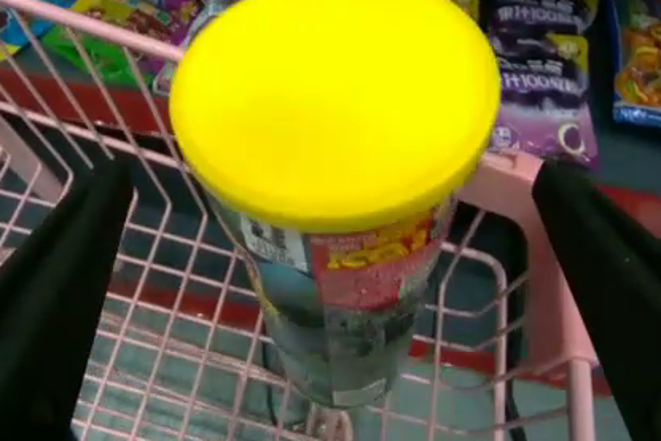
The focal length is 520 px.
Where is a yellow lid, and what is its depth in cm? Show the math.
Position in the image: (335, 91)
Endpoints: (171, 101), (497, 101)
Span in pixels = 497 - 171 = 326 px
Physical span ≈ 6.4 cm
Distance = focal length · physical span / span in pixels = 520 · 6.4 / 326 = 10.2 cm
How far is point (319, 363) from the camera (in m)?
0.176
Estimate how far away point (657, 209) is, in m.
0.455
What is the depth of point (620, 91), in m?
0.468
